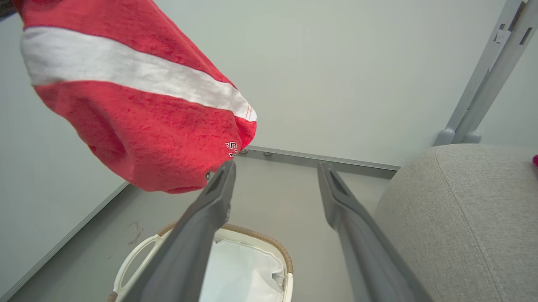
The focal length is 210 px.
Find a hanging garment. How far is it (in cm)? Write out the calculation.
Position in the image: (139, 117)
Edge pixels: (73, 127), (177, 26)
Apparent span = sqrt((177 - 73)^2 + (127 - 26)^2) = 145 px
Actual span ≈ 10.8 cm
Distance from the camera = focal length * actual span / apparent span = 210 * 10.8 / 145 = 15.6 cm
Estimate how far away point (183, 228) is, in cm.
7.1
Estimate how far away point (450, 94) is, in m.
0.506
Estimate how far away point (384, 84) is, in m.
0.536
